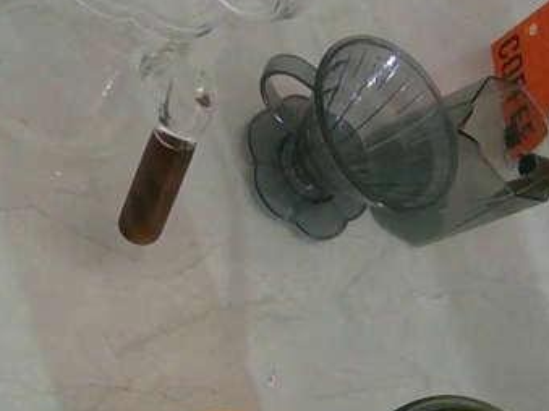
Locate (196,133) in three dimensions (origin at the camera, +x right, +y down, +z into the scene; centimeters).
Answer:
(-3.3, -3.0, 26.6)

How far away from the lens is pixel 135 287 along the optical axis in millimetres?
330

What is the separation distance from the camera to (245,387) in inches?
13.83

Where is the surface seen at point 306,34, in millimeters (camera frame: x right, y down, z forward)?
(22, -123, 465)

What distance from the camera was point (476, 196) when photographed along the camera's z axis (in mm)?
393

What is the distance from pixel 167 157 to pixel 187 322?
0.111 meters

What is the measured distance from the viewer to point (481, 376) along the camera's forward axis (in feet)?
1.532

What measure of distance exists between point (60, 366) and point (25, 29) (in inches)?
7.12

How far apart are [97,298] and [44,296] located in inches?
1.08

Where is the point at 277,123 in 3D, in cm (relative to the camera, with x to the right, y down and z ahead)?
(0.1, -5.2, 40.7)

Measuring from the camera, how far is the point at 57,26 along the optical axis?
1.142ft

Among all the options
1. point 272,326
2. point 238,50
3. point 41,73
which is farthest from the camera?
point 238,50

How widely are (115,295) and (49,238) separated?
0.147 ft

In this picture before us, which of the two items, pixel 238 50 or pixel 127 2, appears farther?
pixel 238 50

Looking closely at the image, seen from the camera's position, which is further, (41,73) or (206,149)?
(206,149)

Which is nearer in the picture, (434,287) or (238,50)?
(238,50)

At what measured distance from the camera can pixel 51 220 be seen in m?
0.313

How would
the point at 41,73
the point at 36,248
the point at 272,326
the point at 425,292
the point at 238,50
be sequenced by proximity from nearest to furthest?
1. the point at 36,248
2. the point at 41,73
3. the point at 272,326
4. the point at 238,50
5. the point at 425,292

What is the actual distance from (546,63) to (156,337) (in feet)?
1.306

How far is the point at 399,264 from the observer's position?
1.476 feet

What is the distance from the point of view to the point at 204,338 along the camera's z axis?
1.131 feet

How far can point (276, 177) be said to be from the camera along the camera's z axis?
15.55 inches

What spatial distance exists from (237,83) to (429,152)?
0.128 meters
